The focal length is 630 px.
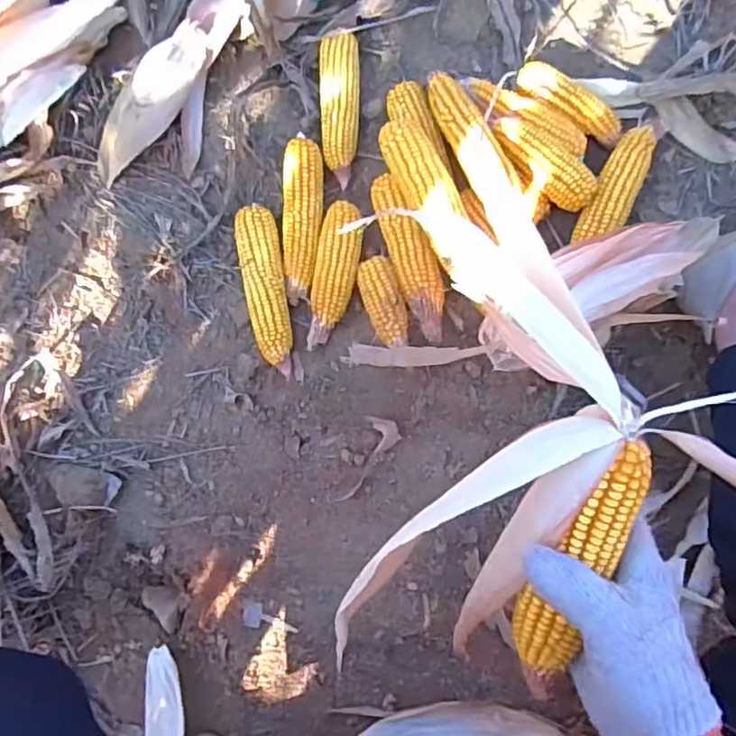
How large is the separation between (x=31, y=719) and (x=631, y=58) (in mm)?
877

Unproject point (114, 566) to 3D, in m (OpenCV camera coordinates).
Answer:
(-0.288, 0.226, 0.709)

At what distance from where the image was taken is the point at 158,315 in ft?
2.44

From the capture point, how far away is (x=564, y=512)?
13.55 inches

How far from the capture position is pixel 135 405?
0.73 metres

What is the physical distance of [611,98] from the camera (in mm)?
717

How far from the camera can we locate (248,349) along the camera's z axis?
0.72m

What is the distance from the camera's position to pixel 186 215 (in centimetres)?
74.9

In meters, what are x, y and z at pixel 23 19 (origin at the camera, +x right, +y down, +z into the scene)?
(-0.398, -0.403, 0.722)

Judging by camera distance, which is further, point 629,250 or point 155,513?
point 155,513

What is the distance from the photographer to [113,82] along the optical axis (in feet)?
2.56

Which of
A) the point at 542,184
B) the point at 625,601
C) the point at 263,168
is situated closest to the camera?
the point at 625,601

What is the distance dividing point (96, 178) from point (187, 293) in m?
0.19

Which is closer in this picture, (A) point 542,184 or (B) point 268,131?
(A) point 542,184

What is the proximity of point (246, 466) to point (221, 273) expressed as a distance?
0.23 metres

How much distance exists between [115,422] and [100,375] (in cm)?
5.9

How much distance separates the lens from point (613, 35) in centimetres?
75.2

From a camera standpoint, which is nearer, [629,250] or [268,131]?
[629,250]

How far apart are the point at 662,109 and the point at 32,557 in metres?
0.84

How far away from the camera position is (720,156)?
2.238 feet

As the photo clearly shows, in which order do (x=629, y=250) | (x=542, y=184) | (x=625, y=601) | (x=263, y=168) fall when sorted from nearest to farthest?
(x=625, y=601) → (x=629, y=250) → (x=542, y=184) → (x=263, y=168)

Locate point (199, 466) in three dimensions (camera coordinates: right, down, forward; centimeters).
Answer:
(-19.1, 11.2, 71.1)

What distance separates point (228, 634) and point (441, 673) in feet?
0.76
